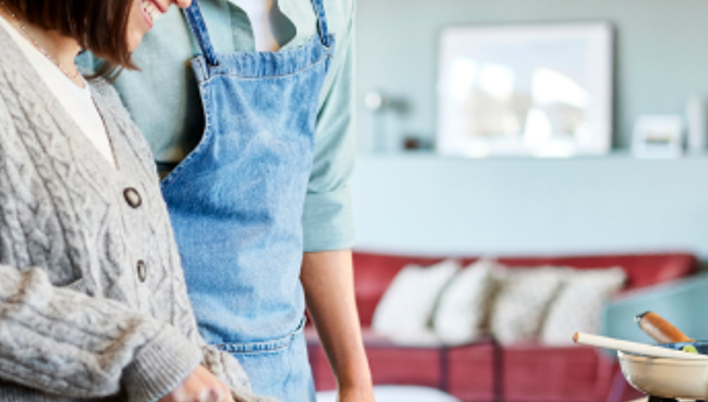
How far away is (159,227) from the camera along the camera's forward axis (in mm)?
1652

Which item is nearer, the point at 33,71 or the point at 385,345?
the point at 33,71

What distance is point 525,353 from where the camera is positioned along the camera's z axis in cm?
713

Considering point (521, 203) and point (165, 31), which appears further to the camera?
point (521, 203)

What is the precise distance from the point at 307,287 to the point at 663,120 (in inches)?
252

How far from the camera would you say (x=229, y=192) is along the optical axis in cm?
195

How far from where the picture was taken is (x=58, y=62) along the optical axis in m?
1.63

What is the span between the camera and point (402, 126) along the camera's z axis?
9153 mm

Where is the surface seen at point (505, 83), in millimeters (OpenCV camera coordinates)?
(794, -618, 8764)

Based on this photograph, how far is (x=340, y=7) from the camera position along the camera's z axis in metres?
2.15

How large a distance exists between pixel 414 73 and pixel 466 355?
2.34 m

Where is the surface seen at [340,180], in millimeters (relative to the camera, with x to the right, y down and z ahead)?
(-18, -28, 2229)

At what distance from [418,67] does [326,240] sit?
6.93 metres

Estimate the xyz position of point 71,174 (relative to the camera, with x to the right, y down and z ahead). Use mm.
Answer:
(-262, -25, 1514)

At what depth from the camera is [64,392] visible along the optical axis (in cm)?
144

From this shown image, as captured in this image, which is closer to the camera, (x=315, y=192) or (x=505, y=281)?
(x=315, y=192)

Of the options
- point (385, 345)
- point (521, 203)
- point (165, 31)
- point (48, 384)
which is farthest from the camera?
point (521, 203)

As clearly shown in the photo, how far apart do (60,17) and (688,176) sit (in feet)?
22.7

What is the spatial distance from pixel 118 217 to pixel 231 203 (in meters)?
0.41

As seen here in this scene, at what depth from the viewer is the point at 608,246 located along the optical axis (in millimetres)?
8490

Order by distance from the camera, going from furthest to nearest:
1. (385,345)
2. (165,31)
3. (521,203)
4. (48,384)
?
(521,203), (385,345), (165,31), (48,384)

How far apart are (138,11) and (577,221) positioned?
7.03m

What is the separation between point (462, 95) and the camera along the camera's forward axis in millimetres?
8867
